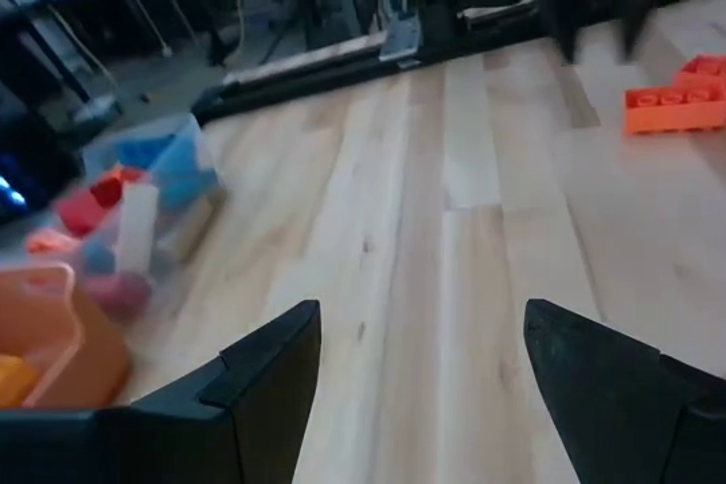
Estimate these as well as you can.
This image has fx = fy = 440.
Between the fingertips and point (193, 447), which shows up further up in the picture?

the fingertips

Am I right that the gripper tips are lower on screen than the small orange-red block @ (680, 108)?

yes

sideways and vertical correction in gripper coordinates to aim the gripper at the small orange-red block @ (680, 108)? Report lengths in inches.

7.9 in to the right; 1.7 in up

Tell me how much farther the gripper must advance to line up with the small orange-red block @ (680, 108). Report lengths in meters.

0.226 m

